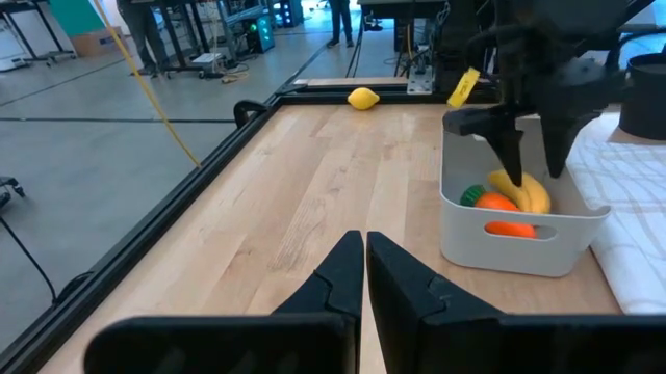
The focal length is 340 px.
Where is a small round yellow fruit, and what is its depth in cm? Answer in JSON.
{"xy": [363, 99], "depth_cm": 69.9}
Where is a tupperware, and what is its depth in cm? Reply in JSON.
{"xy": [505, 256], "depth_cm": 32.0}
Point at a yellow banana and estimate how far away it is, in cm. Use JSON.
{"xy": [526, 191], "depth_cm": 38.1}
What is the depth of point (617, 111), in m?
0.593
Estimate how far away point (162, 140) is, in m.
2.997
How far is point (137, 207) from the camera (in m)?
2.170
